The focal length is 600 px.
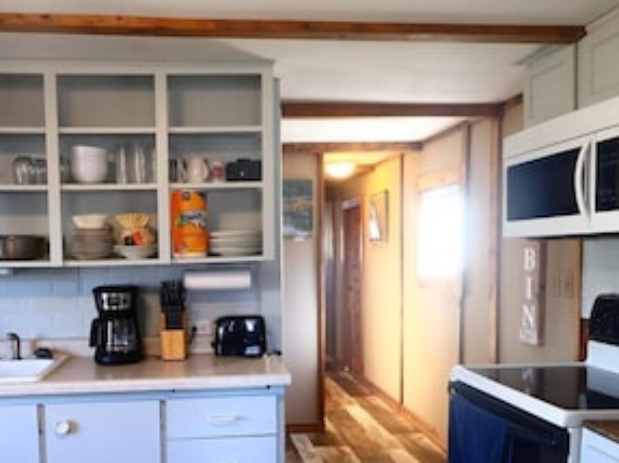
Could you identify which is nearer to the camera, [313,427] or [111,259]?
[111,259]

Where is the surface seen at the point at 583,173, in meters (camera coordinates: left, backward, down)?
(-0.88, -2.06, -0.18)

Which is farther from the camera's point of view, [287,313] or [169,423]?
[287,313]

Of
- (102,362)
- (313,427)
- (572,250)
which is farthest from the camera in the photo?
(313,427)

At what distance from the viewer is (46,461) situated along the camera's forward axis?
2.14 meters

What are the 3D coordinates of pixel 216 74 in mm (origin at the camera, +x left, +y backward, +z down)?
(440, -2810, -710)

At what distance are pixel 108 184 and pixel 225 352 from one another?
937 millimetres

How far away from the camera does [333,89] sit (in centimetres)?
337

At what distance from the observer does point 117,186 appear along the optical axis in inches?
102

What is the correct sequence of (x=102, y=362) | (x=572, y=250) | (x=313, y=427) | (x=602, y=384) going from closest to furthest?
(x=602, y=384)
(x=102, y=362)
(x=572, y=250)
(x=313, y=427)

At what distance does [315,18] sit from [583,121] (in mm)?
1016

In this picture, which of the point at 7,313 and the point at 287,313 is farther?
the point at 287,313

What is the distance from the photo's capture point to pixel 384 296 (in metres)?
5.71

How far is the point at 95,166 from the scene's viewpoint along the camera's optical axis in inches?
103

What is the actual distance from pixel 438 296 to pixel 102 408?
2.93 metres

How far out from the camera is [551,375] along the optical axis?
2230 mm

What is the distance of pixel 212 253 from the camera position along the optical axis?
271 centimetres

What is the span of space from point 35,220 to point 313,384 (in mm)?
2616

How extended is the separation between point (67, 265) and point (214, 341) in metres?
0.76

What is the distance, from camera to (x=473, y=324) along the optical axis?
407cm

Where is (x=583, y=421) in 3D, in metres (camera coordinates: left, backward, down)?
(-0.76, -1.69, 0.54)

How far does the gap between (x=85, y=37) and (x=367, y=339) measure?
15.1 feet

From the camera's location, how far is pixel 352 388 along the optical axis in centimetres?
612
